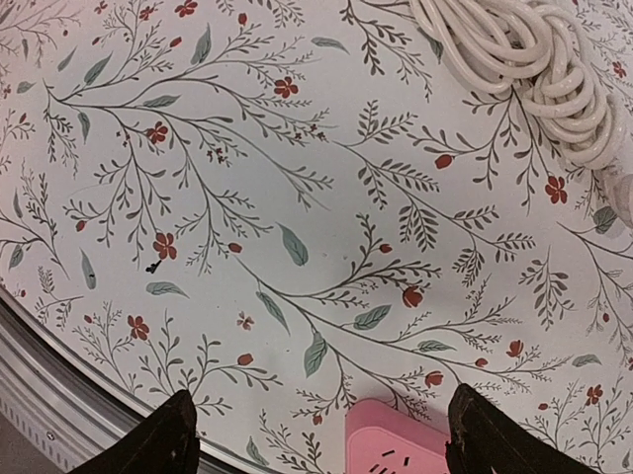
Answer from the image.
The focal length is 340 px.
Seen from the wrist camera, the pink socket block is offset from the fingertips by 0.037 m to the right.
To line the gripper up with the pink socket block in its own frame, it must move 0.087 m down.
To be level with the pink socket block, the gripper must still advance 0.036 m.
